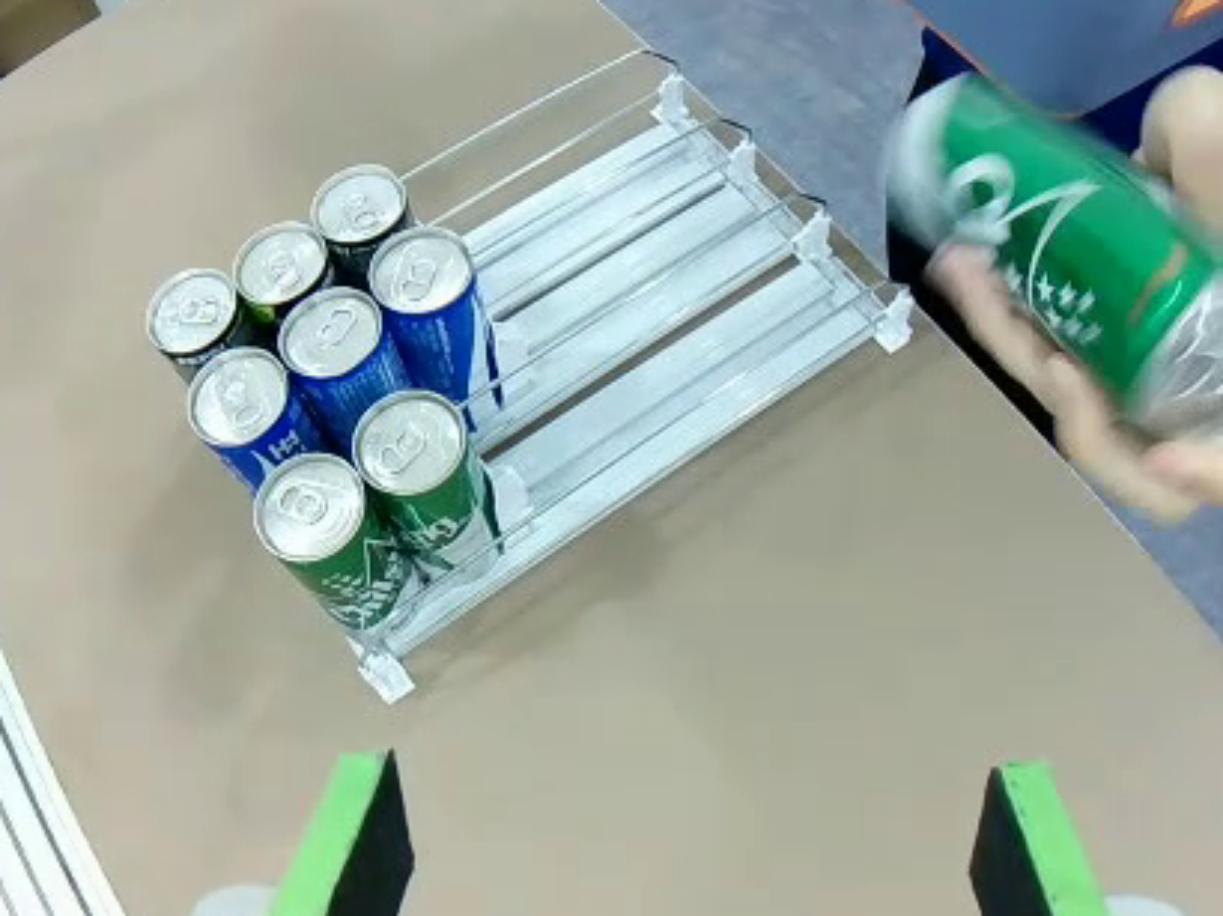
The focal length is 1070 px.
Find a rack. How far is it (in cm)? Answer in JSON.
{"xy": [663, 281], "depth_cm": 66.0}
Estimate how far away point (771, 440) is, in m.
0.621
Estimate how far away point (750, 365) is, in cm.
63.6
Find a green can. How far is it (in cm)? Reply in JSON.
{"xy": [311, 517], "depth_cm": 45.1}
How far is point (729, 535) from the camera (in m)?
0.598
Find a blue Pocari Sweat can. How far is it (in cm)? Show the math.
Location: (425, 293)
Opposite edges: (399, 346), (483, 308)
Size in pixels = √((483 − 399)² + (346 − 308)²) = 92 px
Physical size ≈ 4.5 cm
Depth = focal length × physical size / size in pixels = 1070 × 4.5 / 92 = 52.3 cm
